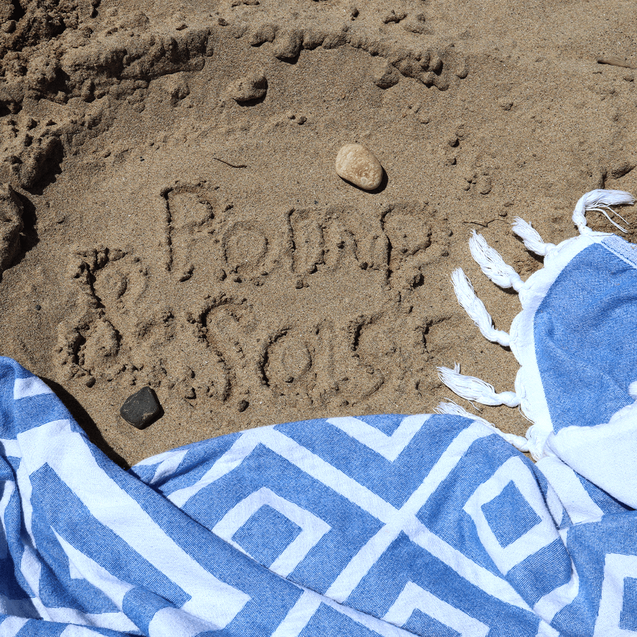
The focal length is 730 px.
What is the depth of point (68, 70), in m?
0.66
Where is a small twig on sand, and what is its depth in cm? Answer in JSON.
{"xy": [482, 222], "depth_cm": 69.4}
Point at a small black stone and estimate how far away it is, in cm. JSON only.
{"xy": [141, 408], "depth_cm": 65.2}
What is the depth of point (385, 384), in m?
0.68
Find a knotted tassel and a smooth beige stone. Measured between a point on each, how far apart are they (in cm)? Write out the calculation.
Knotted tassel: pixel (466, 414), depth ≈ 66.8 cm
Smooth beige stone: pixel (358, 166), depth ≈ 67.6 cm
Offset in the image plane ≈ 24.9 cm
Depth offset = 67.6 − 66.8 = 0.8 cm
Distance = √(offset in the image plane² + depth offset²) = √(24.9² + 0.8²) = 24.9 cm
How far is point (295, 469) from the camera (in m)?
0.63
